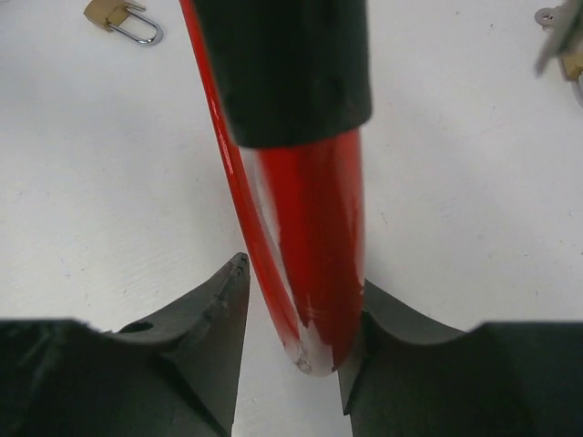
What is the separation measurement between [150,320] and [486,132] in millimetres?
232

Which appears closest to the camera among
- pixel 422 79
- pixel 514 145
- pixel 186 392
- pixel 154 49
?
pixel 186 392

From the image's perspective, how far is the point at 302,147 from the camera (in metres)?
0.047

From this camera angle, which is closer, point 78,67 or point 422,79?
point 422,79

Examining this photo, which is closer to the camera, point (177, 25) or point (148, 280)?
point (148, 280)

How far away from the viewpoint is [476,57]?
252 millimetres

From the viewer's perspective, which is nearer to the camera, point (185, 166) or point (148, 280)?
point (148, 280)

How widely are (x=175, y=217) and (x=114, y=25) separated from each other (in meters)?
0.191

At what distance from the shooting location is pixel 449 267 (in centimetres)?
20.0

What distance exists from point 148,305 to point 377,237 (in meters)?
0.143

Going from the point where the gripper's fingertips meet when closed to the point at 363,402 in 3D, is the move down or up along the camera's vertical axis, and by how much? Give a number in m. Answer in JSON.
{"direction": "down", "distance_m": 0.024}

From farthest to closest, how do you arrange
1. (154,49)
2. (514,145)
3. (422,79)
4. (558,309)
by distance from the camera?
(154,49), (422,79), (514,145), (558,309)

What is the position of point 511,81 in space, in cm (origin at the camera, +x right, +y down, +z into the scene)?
(15.0, -9.6, 24.1)

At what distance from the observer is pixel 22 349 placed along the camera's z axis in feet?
0.108

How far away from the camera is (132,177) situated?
0.810 ft

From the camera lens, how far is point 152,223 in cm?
23.2

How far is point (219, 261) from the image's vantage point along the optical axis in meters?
0.217

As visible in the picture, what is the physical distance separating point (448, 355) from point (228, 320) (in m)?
0.066

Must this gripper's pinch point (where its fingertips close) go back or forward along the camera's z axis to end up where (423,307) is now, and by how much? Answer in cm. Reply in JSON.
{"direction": "forward", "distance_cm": 4.5}

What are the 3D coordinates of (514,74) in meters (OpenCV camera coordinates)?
(0.153, -0.102, 0.243)

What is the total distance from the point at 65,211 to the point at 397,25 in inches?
11.01

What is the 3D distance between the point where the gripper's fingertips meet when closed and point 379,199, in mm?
95

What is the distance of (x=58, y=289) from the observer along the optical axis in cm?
22.2

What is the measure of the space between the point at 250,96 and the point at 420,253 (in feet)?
0.603

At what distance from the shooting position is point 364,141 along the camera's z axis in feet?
0.775

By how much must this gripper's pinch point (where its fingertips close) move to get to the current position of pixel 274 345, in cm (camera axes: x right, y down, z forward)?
(-0.9, 5.1, 4.5)

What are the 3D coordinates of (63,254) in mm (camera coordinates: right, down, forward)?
(-151, 22, 231)
